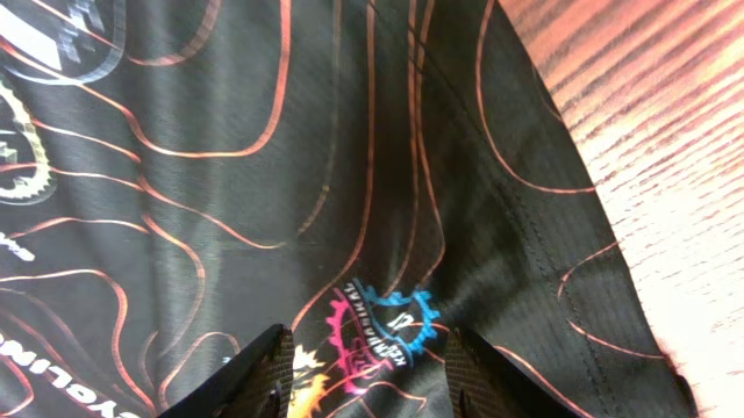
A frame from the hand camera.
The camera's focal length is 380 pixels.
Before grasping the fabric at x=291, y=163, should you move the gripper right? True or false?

false

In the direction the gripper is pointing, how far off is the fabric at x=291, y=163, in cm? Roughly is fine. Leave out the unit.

2

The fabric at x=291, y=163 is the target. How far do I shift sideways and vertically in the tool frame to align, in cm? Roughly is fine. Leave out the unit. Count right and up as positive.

(-2, 4)

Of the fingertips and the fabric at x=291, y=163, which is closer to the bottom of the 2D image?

the fingertips

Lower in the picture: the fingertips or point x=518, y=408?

point x=518, y=408

